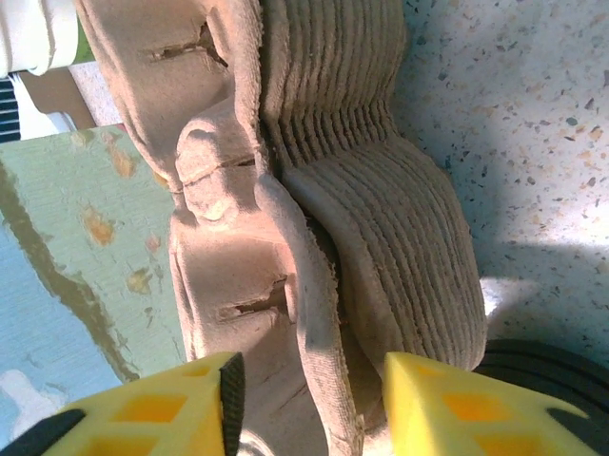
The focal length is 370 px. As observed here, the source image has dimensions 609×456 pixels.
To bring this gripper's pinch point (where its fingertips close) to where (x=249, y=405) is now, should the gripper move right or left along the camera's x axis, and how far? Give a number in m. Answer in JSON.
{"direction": "left", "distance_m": 0.019}

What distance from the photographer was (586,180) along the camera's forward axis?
0.427 ft

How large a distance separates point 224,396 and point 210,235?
0.240ft

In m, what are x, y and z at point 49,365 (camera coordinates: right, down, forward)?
(-0.132, 0.069, 0.189)

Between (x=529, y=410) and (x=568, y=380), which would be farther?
(x=568, y=380)

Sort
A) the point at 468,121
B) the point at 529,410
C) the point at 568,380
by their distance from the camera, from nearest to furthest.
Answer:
the point at 529,410
the point at 568,380
the point at 468,121

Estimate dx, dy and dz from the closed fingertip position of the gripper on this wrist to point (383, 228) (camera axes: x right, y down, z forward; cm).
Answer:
(2.0, -3.6, 0.8)

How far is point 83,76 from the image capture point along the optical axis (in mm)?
463

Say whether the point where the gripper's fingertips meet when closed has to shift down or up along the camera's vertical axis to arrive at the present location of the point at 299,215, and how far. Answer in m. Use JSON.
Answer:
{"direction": "up", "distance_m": 0.039}

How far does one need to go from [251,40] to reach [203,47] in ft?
0.274

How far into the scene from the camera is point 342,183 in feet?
0.330

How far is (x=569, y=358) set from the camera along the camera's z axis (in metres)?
0.132

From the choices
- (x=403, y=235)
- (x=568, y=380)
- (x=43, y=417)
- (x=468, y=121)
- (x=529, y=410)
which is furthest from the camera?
(x=43, y=417)

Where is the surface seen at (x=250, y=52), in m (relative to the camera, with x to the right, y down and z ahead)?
(-0.013, -0.043, 0.089)

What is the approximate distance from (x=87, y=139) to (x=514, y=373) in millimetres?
241

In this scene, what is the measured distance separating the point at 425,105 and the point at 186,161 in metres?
0.106

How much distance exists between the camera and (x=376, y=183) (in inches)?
4.23

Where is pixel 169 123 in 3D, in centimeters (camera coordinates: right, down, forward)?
(-5.7, -4.6, 15.6)

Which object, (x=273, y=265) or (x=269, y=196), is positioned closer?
(x=269, y=196)

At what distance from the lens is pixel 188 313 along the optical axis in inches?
5.59

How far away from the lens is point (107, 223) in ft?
0.702

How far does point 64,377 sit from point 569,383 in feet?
0.747

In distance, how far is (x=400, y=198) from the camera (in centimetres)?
10.9

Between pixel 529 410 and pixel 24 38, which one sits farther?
pixel 24 38

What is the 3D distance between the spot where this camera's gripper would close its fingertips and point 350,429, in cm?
1.9

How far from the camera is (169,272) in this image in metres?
0.235

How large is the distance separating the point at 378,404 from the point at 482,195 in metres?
0.102
